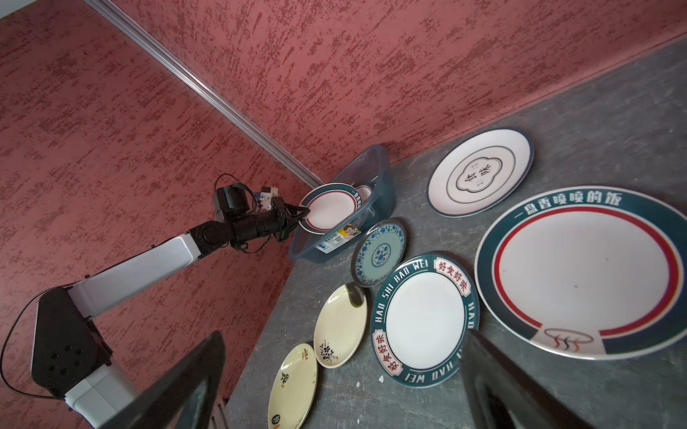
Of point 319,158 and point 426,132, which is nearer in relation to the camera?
point 426,132

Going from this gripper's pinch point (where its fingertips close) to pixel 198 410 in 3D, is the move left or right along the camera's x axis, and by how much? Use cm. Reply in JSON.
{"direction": "left", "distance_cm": 4.8}

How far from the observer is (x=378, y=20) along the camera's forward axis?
448 mm

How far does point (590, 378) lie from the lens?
213 millimetres

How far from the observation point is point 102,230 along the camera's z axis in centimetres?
62.1

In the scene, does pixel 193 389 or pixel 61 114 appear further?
pixel 61 114

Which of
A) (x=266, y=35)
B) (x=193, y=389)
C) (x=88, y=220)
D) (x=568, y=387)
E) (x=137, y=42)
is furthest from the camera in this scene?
(x=137, y=42)

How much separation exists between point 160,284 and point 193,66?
2.060 ft

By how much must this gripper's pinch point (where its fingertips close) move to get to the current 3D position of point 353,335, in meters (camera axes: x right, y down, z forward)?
(0.028, 0.170, 0.352)

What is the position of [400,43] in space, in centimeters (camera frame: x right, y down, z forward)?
(11.8, -29.9, 46.4)

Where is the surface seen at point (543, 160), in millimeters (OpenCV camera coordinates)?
(302, -66, 356)

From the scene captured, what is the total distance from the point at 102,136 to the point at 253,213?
477mm

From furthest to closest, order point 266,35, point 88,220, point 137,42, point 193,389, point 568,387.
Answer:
point 137,42
point 88,220
point 266,35
point 568,387
point 193,389

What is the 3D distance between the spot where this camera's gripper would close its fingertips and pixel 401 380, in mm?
289

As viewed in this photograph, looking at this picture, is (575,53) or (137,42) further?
(137,42)

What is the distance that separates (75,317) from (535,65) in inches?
32.01

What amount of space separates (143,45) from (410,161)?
2.831 ft

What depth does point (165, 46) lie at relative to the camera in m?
0.738

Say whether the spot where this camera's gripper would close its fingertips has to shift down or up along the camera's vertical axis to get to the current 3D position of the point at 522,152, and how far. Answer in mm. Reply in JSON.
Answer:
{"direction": "up", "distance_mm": 133}

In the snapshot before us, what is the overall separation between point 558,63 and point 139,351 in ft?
3.525

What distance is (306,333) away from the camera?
1.856 feet

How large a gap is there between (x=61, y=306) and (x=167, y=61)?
0.712m

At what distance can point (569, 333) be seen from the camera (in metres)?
0.231

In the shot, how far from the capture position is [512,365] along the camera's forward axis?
7.3 centimetres

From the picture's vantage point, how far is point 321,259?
0.673 m

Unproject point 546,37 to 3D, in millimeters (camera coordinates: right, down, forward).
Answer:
(325, -252, 376)

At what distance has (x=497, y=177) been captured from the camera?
0.394 m
